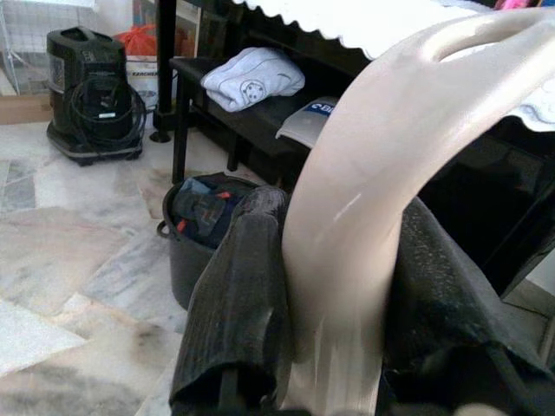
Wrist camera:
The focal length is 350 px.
Q1. Tell me how far it is between the spot at pixel [63, 387] and the spot at pixel [79, 192].
a) 16cm b) 120cm c) 61cm d) 31cm
A1. c

Q2. The spot at pixel [184, 125] nearer to the lens than the spot at pixel [258, 76]?
a) No b) Yes
A2. a

Q3. What's the z-distance of the spot at pixel [24, 396] from the camera?
a) 34cm b) 66cm
A3. b

Q4. The spot at pixel [63, 387] and the spot at pixel [79, 192]: how much farther off is the second one?
a) 89cm b) 42cm
A4. b

Q5. Quick one: depth of the spot at pixel [307, 122]?
a) 48cm b) 74cm
A5. b

Q6. What is the distance between the spot at pixel [258, 76] and the spot at pixel [201, 223], measured point to point?
a) 25cm b) 38cm
A6. b

Q7. Quick one: depth of the spot at pixel [201, 223]?
a) 72cm b) 36cm c) 18cm
A7. a

Q8. how far the spot at pixel [24, 396] from the spot at pixel [307, 122]
a) 178cm b) 50cm c) 76cm d) 116cm
A8. c

